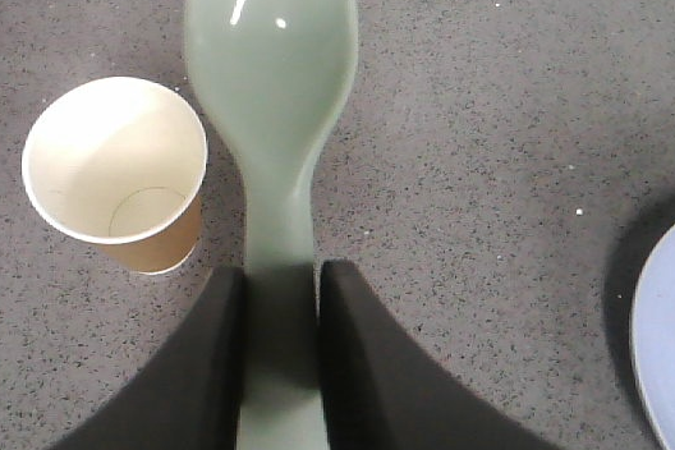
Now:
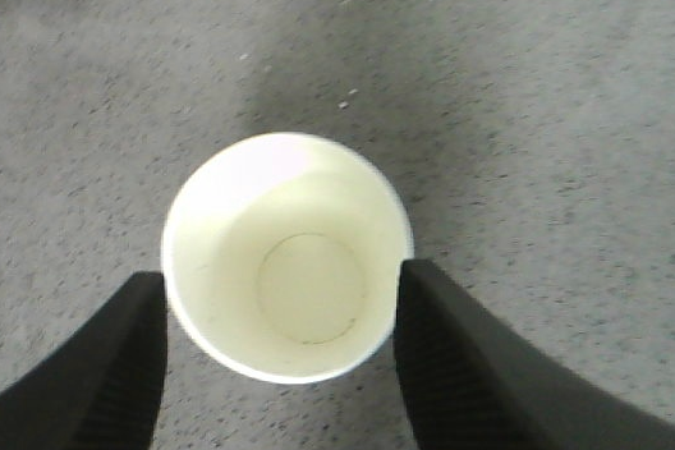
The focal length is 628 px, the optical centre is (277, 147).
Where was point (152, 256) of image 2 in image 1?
[16, 221]
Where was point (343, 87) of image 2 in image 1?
[176, 76]
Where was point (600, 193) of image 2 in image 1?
[374, 141]
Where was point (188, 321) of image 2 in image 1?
[44, 220]
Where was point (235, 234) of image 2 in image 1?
[86, 177]
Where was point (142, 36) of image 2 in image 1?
[2, 42]
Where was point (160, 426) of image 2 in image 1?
[29, 357]
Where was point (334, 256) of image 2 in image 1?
[175, 205]
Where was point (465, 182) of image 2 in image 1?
hidden
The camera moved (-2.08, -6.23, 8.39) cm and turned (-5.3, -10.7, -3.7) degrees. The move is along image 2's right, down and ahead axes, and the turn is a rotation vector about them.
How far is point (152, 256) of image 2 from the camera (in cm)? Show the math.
In image 1: (16, 221)
Lens distortion: small
Without the rotation = (16, 221) rotated by (5.3, 10.7, 3.7) degrees = (144, 148)
Parallax in y = 148 - 256 = -108 px
Pixels from centre = 148 - 147 = 1 px
Depth = (focal length * move down - pixels from centre * move ahead) / parallax = (628 * (-6.23) - 1 * 8.39) / (-108) = (-3912.44 - 8.39) / (-108) = -3920.83 / (-108) = 36.3 cm
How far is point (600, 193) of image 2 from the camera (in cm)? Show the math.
In image 1: (374, 141)
Lens distortion: small
Without the rotation = (374, 141) rotated by (5.3, 10.7, 3.7) degrees = (502, 91)
Parallax in y = 91 - 193 = -102 px
Pixels from centre = 91 - 147 = -56 px
Depth = (focal length * move down - pixels from centre * move ahead) / parallax = (628 * (-6.23) - (-56) * 8.39) / (-102) = (-3912.44 - (-469.84)) / (-102) = -3442.6 / (-102) = 33.8 cm
